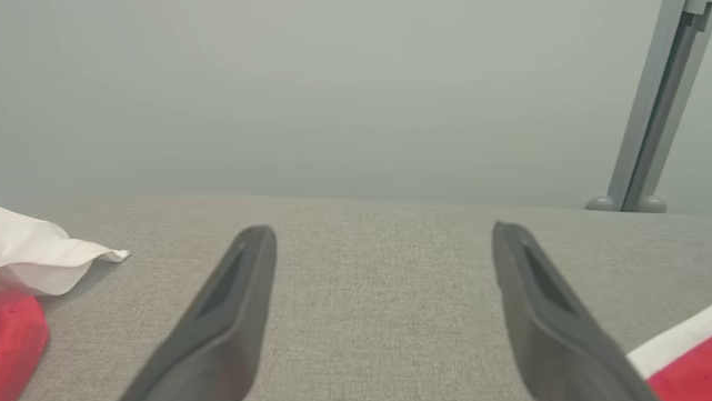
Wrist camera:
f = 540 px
- which is deeper point (53, 267) or point (241, 184)
1) point (241, 184) 2) point (53, 267)
- 1)
- Distance from camera to point (649, 200) minus distance to point (364, 36): what is it?
1) 0.109 m 2) 0.070 m
- 1)
- What is the Euclidean distance between point (649, 200) and point (44, 61)?
1) 0.501 m 2) 1.294 m 3) 0.312 m 4) 0.805 m
- 4)
- Point (44, 61): less than 0.3 m from camera?
1) No 2) Yes
- 1)
- How much distance separates the camera from point (297, 336)?
1) 0.294 m 2) 0.061 m 3) 0.134 m
- 1)
- Depth of point (444, 173) from the viewer?
1) 0.727 m 2) 1.254 m
- 1)
